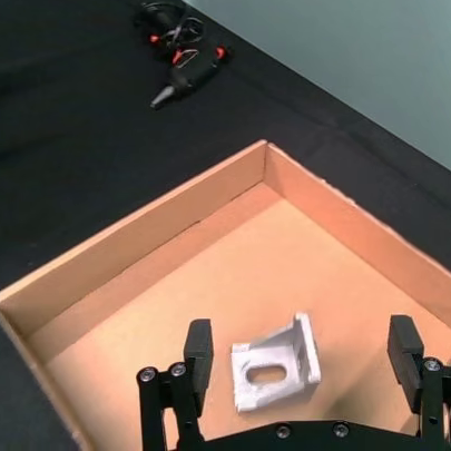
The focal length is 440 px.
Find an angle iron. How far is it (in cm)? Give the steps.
Position in the image: (274, 363)
Endpoints: (262, 339), (286, 398)
Apparent size = √((286 − 262)² + (398 − 339)²) = 64 px
Real size ≈ 3.3 cm
Depth = focal length × real size ÷ apparent size = 440 × 3.3 ÷ 64 = 22.7 cm
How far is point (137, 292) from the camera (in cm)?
27.4
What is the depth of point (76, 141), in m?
0.366
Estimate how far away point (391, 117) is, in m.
0.746
